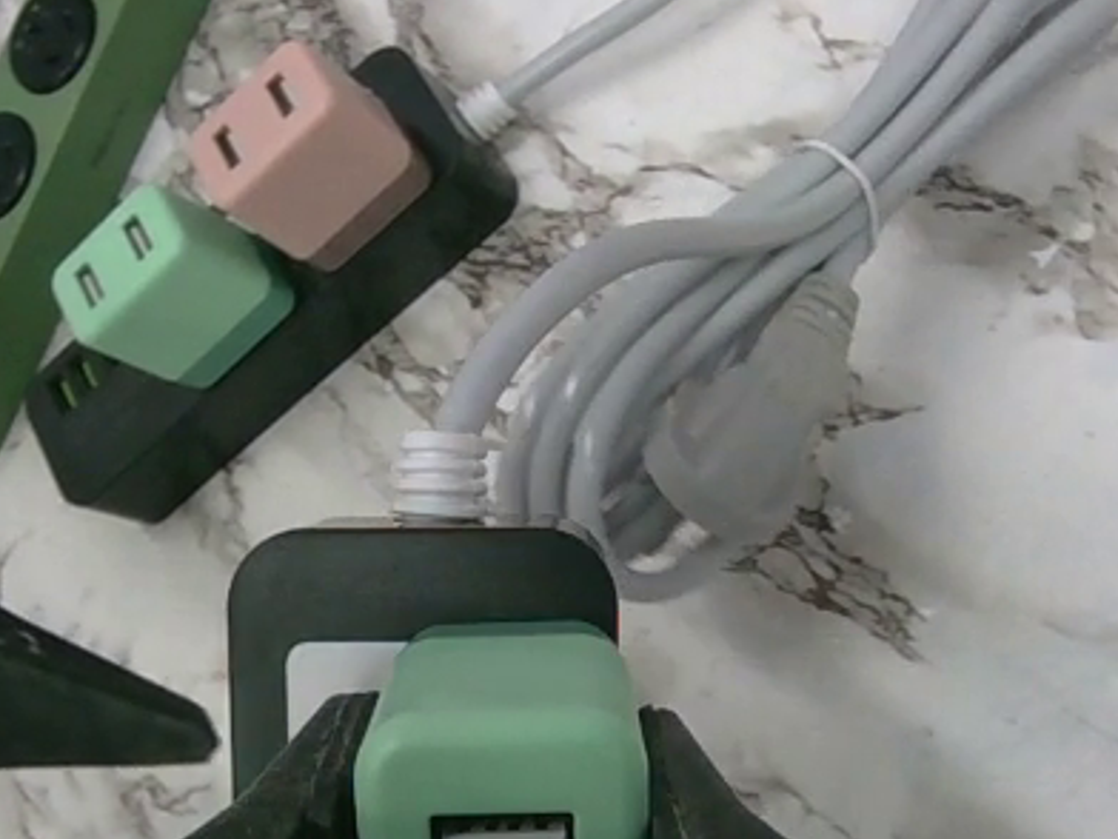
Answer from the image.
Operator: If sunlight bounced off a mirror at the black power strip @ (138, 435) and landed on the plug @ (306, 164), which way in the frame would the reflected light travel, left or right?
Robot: right
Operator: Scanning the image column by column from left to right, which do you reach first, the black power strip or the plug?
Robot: the black power strip
